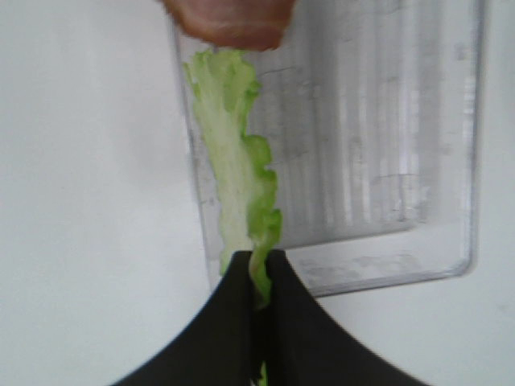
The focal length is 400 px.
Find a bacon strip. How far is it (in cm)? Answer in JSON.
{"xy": [244, 24], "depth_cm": 20.8}
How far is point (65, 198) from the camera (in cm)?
23.3
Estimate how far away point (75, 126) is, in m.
0.224
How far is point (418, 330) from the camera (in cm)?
26.4
